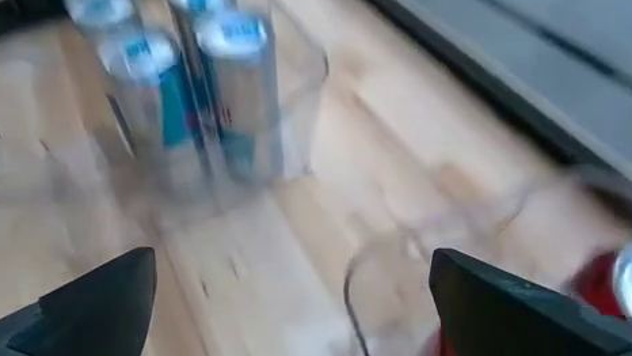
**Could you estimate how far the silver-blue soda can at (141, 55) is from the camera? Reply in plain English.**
Along the camera's viewing axis, the silver-blue soda can at (141, 55) is 29.6 centimeters out.

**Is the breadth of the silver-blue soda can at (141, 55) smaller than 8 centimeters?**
Yep.

